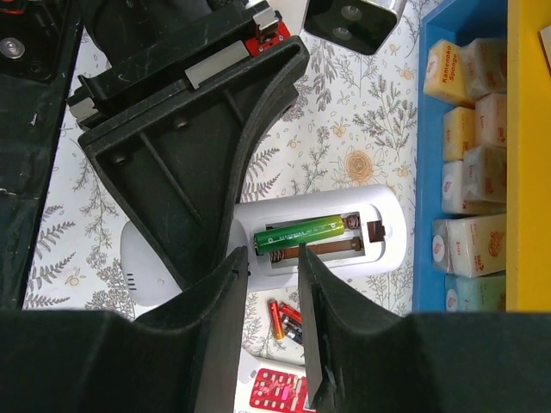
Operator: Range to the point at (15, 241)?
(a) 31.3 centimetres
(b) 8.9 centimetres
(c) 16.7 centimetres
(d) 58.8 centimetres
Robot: a
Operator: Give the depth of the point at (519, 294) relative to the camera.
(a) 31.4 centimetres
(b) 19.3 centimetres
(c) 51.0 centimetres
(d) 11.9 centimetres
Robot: a
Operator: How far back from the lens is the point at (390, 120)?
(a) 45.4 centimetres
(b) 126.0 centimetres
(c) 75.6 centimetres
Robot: a
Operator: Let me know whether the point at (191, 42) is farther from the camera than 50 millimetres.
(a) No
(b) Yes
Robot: b
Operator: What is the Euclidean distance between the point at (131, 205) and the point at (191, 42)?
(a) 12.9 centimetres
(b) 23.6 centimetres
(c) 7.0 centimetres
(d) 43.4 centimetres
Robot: c
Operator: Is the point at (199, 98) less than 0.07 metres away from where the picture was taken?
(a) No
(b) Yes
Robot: a
